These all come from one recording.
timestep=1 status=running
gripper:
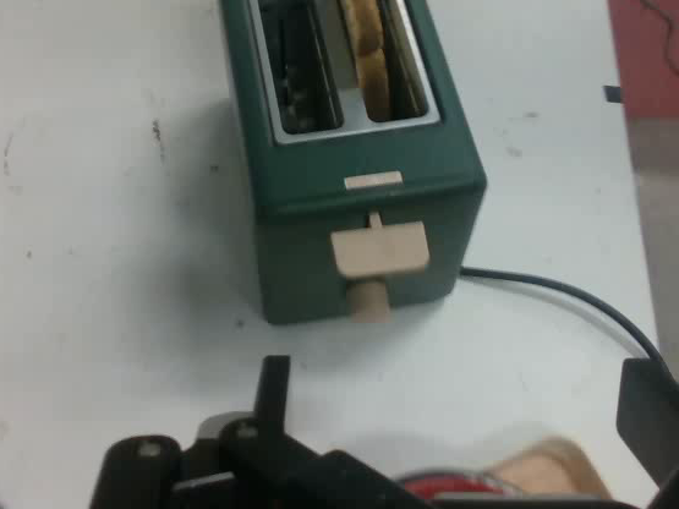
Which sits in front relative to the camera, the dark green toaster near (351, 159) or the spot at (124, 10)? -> the dark green toaster near (351, 159)
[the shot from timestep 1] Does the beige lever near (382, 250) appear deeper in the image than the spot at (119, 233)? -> nope
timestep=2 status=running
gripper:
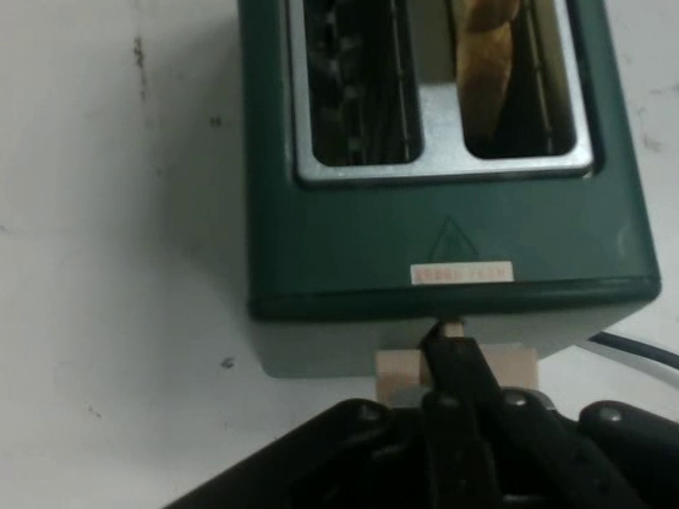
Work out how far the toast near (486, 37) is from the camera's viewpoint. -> about 22.9 centimetres
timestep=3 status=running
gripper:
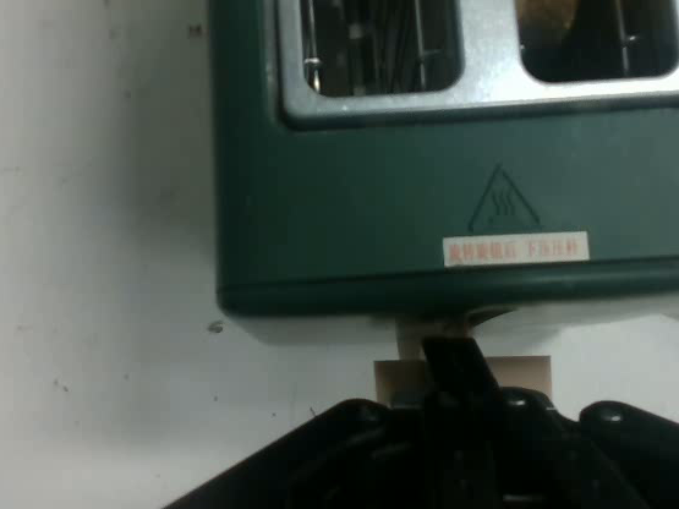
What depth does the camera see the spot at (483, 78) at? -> about 16.5 centimetres
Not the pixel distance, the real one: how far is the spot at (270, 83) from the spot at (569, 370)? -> about 20.8 centimetres
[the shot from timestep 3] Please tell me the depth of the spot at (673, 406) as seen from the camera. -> about 31.4 centimetres
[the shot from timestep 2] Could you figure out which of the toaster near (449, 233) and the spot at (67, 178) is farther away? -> the spot at (67, 178)
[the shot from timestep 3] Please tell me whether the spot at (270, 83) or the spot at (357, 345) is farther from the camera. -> the spot at (357, 345)
